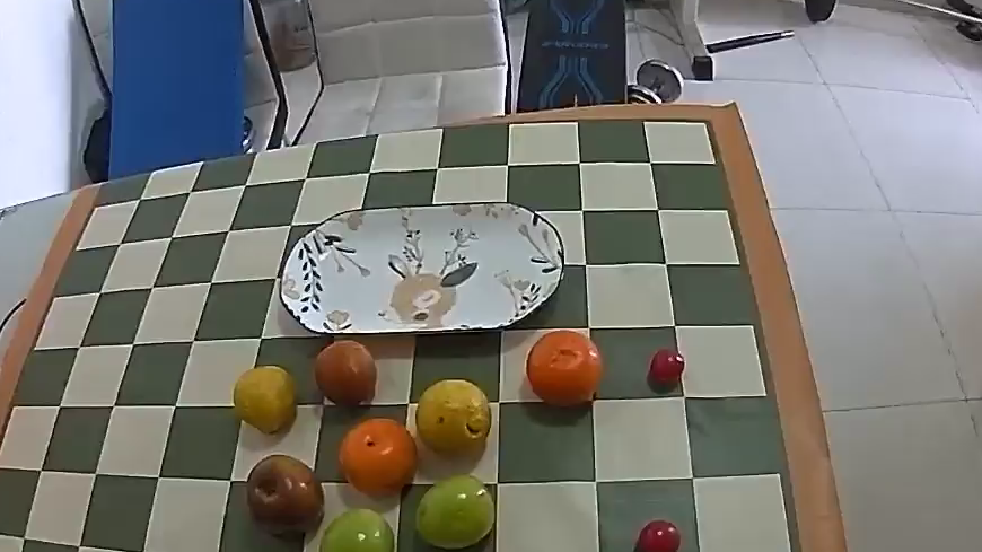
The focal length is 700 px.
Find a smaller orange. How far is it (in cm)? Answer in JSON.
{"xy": [380, 449], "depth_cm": 52.4}
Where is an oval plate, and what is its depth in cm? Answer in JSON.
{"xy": [462, 265], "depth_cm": 66.7}
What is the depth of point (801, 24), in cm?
221.1
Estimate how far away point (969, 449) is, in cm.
131.8
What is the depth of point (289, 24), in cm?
206.3
